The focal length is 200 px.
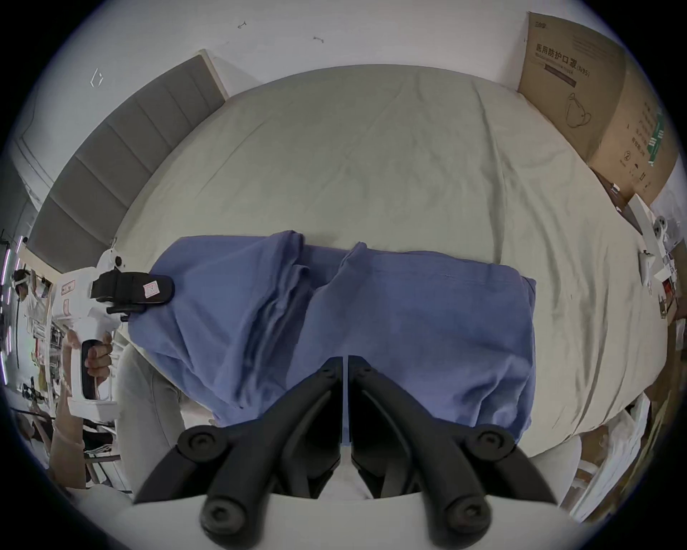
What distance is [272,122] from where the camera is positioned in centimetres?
36.6

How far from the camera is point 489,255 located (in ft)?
0.56

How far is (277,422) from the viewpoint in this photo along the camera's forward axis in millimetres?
54

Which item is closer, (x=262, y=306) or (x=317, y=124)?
(x=262, y=306)

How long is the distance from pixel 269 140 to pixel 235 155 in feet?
0.25

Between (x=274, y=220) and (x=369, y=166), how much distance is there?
142mm

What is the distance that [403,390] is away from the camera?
72mm

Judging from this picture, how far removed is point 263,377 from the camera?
159 millimetres

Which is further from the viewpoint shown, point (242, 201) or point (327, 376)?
point (242, 201)

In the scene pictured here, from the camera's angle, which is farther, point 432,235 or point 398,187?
point 398,187

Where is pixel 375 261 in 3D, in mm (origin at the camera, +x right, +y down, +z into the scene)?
(30, -13, 184)

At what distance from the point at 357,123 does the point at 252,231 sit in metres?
0.27

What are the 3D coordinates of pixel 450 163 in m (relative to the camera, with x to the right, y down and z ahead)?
(0.149, -0.156, 0.230)

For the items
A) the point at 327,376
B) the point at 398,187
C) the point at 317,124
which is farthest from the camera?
the point at 317,124

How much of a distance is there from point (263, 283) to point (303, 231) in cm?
7.3

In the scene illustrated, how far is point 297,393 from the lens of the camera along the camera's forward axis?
0.07 m

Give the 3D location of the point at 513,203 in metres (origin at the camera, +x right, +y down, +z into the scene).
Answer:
(0.218, -0.092, 0.189)

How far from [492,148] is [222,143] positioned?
22.87 inches

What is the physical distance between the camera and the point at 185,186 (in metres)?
0.33

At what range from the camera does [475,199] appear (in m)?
0.20

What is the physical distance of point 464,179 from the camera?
0.21 m

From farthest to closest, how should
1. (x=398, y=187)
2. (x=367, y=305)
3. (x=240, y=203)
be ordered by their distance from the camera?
(x=240, y=203) > (x=398, y=187) > (x=367, y=305)
